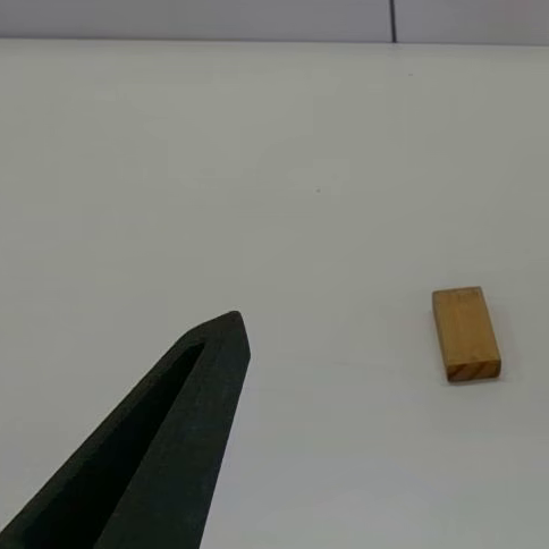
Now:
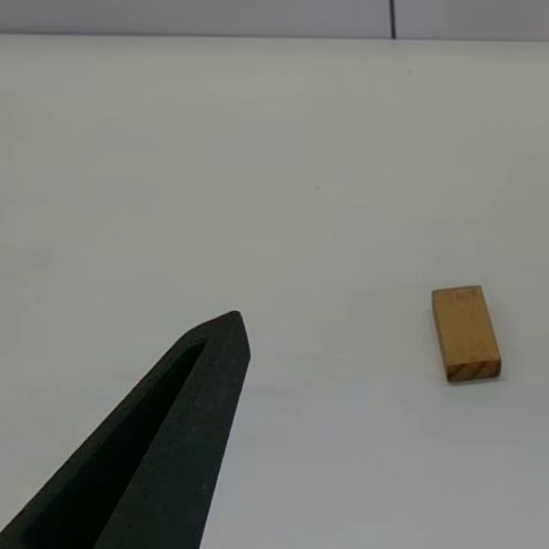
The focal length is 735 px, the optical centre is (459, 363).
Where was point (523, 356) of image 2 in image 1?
[524, 357]
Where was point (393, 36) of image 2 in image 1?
[393, 40]
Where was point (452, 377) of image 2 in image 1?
[452, 377]
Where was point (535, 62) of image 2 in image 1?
[535, 66]
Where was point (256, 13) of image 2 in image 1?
[258, 16]
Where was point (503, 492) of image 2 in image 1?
[502, 491]
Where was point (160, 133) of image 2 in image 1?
[161, 135]
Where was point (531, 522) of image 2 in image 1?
[530, 521]
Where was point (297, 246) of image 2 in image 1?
[298, 247]
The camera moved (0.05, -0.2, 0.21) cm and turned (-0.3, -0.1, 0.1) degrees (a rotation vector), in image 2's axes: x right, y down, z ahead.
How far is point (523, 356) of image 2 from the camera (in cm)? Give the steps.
Same point in image 1: (524, 357)
Lens distortion: small
With the camera's turn undone = (524, 357) rotated by (0.3, 0.1, -0.1) degrees = (525, 353)
Disparity in y = 353 - 356 = -3 px, too small to triangulate
Depth ≈ 40.9 cm
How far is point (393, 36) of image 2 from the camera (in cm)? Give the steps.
Same point in image 1: (393, 40)
Lens distortion: small
With the camera's turn undone = (393, 40) rotated by (0.3, 0.1, -0.1) degrees = (394, 36)
Disparity in x = 394 - 393 = 1 px, too small to triangulate
Depth ≈ 67.9 cm
